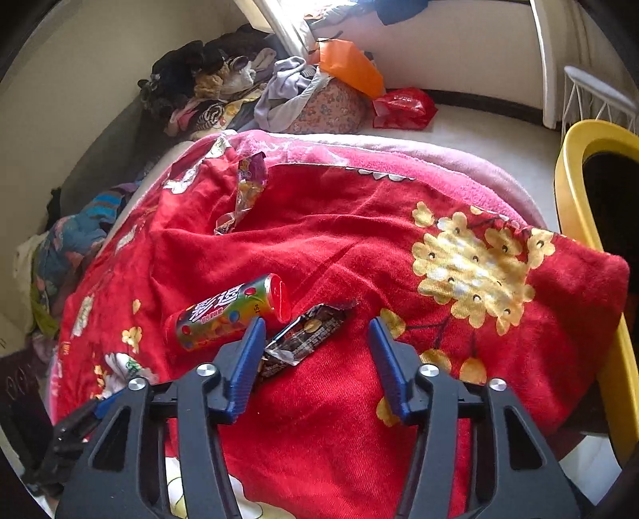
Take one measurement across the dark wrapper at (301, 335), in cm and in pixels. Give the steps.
Real size ≈ 1.8 cm
Edges: (290, 322), (314, 350)
Apparent size = √((314 - 290)² + (350 - 322)²) = 37 px
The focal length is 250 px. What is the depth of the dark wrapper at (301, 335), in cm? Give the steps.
Distance = focal length × real size / apparent size = 250 × 1.8 / 37 = 12.2 cm
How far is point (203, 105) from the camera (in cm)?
122.8
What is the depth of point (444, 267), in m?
0.113
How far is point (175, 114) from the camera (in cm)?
116.4
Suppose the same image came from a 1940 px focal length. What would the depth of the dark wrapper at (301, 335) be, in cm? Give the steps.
Distance = focal length × real size / apparent size = 1940 × 1.8 / 37 = 94.4 cm
